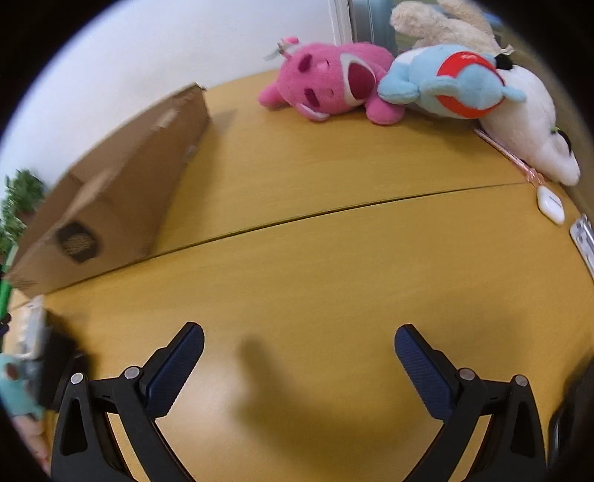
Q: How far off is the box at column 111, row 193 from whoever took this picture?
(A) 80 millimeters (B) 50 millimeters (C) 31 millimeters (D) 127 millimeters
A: D
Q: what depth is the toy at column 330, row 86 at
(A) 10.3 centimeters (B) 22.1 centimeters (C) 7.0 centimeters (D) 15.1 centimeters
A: B
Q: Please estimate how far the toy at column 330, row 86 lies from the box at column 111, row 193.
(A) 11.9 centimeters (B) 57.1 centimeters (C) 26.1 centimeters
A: C
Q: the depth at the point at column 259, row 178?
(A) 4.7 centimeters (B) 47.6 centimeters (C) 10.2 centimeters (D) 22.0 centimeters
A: D
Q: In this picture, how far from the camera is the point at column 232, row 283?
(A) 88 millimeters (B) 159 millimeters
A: B
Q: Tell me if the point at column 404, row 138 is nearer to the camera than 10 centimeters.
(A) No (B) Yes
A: A
